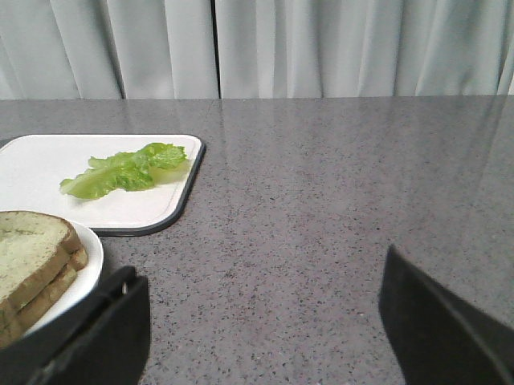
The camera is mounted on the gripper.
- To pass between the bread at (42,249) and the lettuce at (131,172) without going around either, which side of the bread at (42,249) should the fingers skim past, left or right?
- Right
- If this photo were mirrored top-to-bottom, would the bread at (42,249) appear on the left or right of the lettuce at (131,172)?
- Left
